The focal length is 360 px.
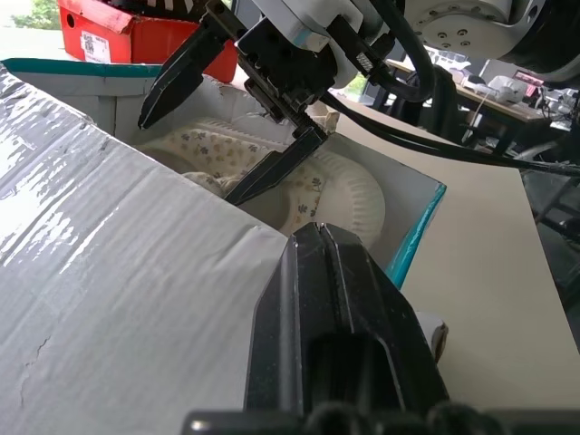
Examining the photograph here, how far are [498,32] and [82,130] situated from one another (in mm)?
250

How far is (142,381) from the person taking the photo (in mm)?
102

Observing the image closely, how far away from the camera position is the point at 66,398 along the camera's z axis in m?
0.102

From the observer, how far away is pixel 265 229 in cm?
12.2

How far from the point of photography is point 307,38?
151 millimetres

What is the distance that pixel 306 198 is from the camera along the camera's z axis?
0.815 feet

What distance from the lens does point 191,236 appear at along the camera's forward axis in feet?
0.394

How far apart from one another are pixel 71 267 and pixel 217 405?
6.5cm

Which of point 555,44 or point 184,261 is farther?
point 555,44

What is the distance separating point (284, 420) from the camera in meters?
0.054

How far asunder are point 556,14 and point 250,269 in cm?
24.6

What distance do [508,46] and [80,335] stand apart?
0.949 feet

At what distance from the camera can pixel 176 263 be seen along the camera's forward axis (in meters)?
0.115

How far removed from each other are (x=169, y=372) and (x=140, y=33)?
46.7cm

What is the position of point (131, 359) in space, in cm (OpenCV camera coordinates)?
(-4.6, 4.1, 10.4)

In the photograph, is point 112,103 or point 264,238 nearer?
point 264,238

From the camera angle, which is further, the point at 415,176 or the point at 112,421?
the point at 415,176

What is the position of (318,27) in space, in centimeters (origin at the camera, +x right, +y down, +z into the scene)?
(1.2, -7.8, 14.5)

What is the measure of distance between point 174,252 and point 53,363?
4.7 cm

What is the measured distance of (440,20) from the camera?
0.748ft

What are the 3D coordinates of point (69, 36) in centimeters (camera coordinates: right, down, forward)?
(-30.7, -25.4, 49.1)
